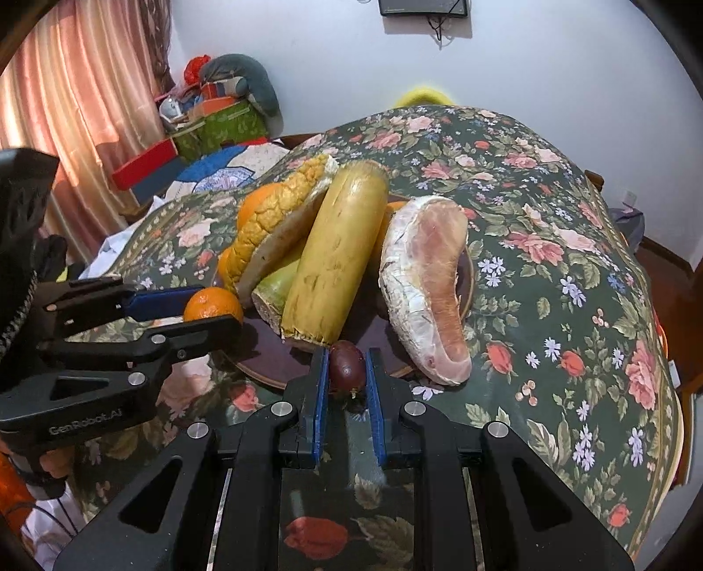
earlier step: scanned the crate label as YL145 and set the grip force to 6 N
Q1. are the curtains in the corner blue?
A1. no, they're a pinkish orange.

Q2. How much farther away does the spot at pixel (443, 84) sit than the spot at pixel (462, 350), in cm?
A2. Approximately 82.9 cm.

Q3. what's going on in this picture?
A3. a black gripper with blue-edged jaws holds a small dark round fruit in front of a plate of food on a table with a flowery cloth, with another gripper arm on the left.

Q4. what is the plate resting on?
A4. it's on the table, on top of a dark green floral tablecloth.

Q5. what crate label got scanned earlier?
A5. the crate label was YL145.

Q6. From where this photo was taken, how far away is the small dark purple fruit seen at (346, 366), in cm?
A6. Approximately 11.0 cm.

Q7. Less than 200 cm from the camera: is that where the spot at pixel (215, 139) is?
A7. Yes.

